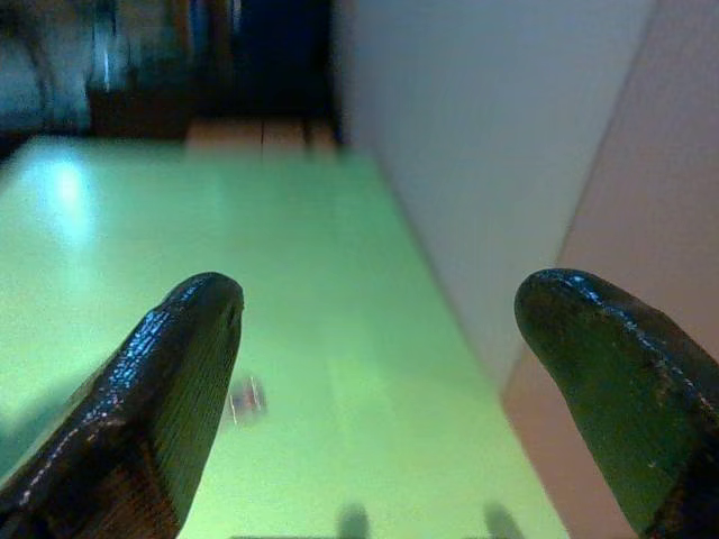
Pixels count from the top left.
Measured from the camera, the farther of the surface at (354, 438) and the surface at (608, 385) is the surface at (354, 438).
Measured from the camera, the farther of the surface at (691, 209) and the surface at (53, 271) is the surface at (53, 271).
Measured from the camera, the farther of the surface at (481, 355) and the surface at (597, 411) is the surface at (481, 355).
The straight-line distance between the surface at (53, 271) and the surface at (691, 209) is 45.6 cm.
In this image, the depth of the surface at (554, 226) is roughly 23.6 cm.
The straight-line distance between the surface at (608, 385) and the surface at (597, 411) is 0.7 cm.
